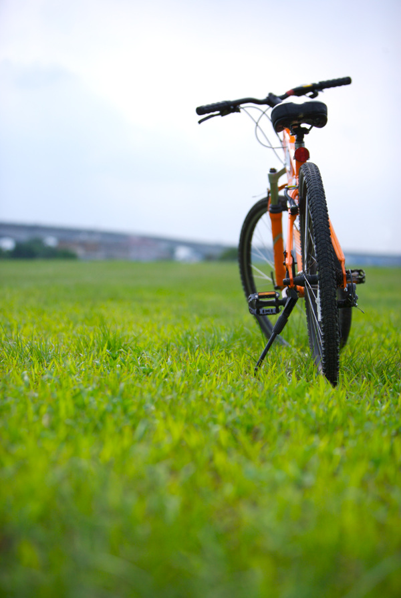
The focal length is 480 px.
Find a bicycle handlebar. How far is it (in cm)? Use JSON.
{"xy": [271, 97], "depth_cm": 173.2}
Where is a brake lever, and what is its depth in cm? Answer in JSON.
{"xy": [221, 113], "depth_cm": 176.6}
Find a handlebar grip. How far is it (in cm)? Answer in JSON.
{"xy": [213, 107], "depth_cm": 169.8}
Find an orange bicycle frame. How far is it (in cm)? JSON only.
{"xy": [293, 230], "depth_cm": 162.9}
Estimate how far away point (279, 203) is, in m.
1.810
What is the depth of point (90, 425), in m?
1.054
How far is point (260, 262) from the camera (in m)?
2.044
